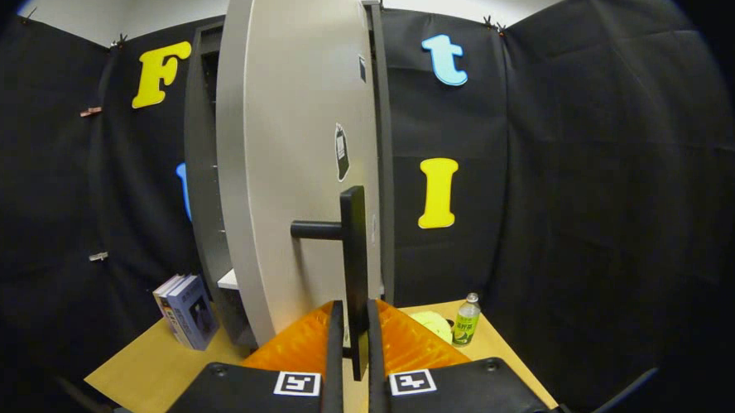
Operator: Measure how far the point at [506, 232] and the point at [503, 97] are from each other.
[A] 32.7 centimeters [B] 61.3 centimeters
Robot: [B]
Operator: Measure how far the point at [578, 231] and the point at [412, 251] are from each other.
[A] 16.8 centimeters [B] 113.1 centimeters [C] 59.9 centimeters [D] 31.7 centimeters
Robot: [C]
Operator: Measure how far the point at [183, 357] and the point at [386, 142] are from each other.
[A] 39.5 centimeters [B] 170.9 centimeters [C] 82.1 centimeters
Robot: [C]
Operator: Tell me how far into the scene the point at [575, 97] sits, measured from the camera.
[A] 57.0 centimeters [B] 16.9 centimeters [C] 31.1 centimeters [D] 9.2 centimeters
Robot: [A]
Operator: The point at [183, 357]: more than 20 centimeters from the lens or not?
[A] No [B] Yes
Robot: [B]
